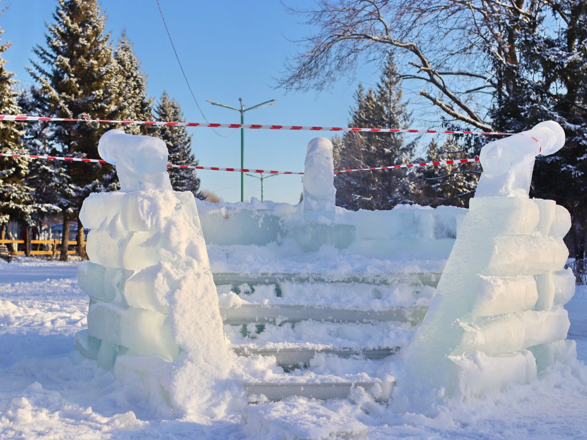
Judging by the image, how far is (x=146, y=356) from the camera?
10.3 feet

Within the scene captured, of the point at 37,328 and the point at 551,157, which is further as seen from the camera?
the point at 551,157

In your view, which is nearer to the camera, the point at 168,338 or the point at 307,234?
the point at 168,338

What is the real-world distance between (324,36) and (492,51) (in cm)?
446

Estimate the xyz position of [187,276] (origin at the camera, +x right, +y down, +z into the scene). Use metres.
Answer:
(-0.63, 0.34, 3.20)

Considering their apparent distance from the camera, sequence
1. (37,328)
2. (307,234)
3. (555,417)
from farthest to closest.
(37,328)
(307,234)
(555,417)

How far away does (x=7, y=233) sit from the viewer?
32.9 meters

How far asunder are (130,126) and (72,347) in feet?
72.1

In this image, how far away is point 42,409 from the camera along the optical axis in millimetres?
2872

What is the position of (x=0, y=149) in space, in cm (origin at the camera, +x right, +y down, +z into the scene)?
(-1140, -276, 2090)

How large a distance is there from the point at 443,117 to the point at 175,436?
13974mm

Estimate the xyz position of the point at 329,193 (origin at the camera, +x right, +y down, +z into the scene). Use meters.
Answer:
(0.32, -0.23, 4.72)

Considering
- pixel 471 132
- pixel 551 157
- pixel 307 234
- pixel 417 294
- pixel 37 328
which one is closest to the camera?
pixel 417 294

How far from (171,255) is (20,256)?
23.3m

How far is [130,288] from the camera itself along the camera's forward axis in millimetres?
3241

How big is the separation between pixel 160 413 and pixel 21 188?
21740mm

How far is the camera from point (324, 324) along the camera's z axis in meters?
3.49

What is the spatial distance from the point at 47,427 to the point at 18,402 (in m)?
0.39

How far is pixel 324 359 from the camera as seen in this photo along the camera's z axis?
10.6 feet

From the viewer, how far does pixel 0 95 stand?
69.2ft

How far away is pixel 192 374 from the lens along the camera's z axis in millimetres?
2956

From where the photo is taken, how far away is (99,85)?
2422 cm

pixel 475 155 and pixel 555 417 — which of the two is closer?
pixel 555 417
